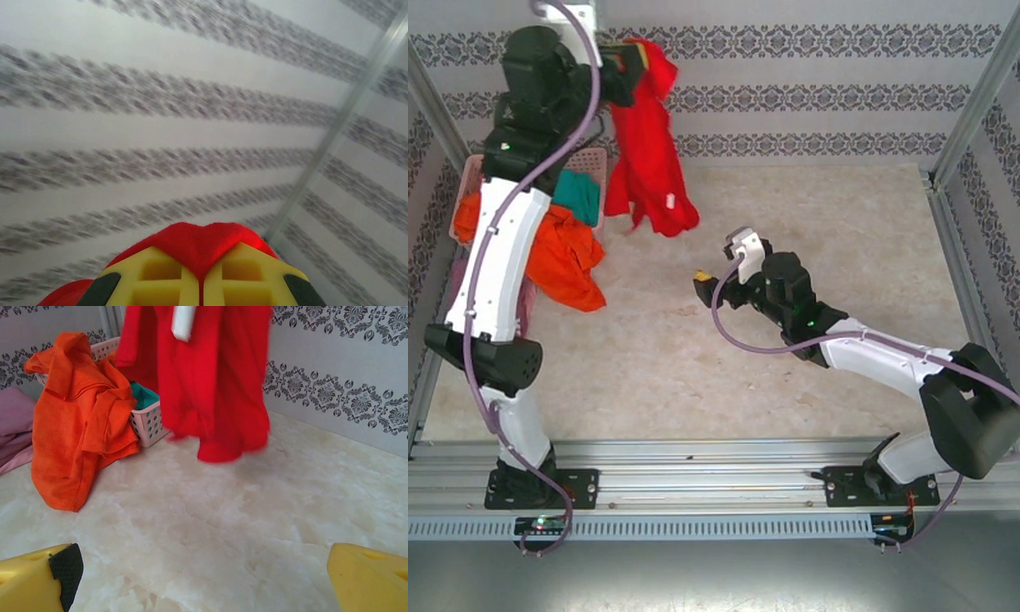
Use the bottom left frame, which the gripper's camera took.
What is the forward (approach-axis) distance from the jaw tips to the dusty maroon t-shirt at (13, 426)? Answer: 318 mm.
Right or left: which way to slide the gripper toward the dusty maroon t-shirt at (13, 426)? Answer: Left.
What's the distance between the gripper's fingertips and the red t-shirt at (210, 383)? Answer: 110 mm.
